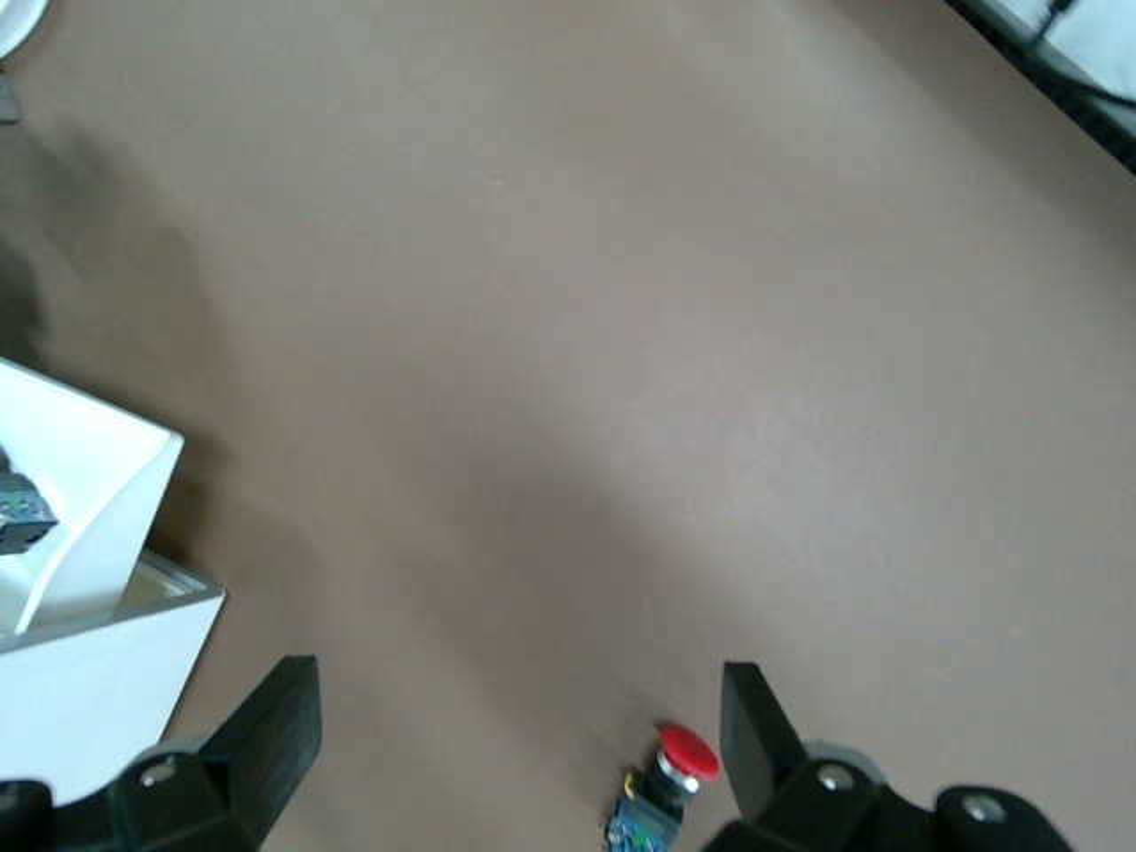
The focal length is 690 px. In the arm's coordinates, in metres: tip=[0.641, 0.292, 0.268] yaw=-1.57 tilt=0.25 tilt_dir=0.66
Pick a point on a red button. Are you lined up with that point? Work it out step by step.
Red button: at (687, 753)
Spot straight below the gripper: (619, 557)
Offset right in the picture ≈ 0.039 m
Offset up in the picture ≈ -0.108 m
Picture right, in the arm's axes = (cos(yaw), sin(yaw)) = (cos(-1.57), sin(-1.57)) = (0.001, -1.000)
Picture up, in the arm's axes = (-sin(yaw), cos(yaw)) = (1.000, 0.001)
Move = offset right × picture right + offset up × picture up = 0.039 × (0.001, -1.000) + (-0.108) × (1.000, 0.001) = (-0.108, -0.039) m
Goal = tip + move = (0.641, 0.292) + (-0.108, -0.039) = (0.533, 0.253) m
Distance to move = √((-0.108)² + (-0.039)²) = 0.115 m
Lined up (within 0.02 m)? 0.115 ≥ 0.02, so no
